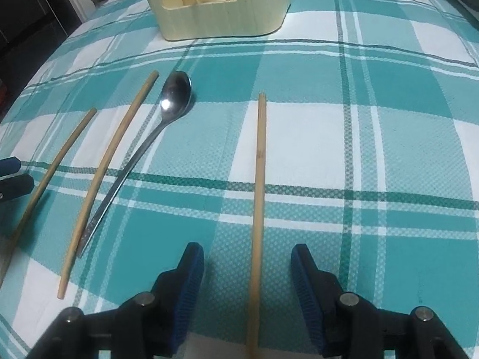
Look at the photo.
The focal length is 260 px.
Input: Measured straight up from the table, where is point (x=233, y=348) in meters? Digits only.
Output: 0.000
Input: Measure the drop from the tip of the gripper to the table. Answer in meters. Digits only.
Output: 0.017
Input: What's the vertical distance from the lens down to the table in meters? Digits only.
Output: 0.146
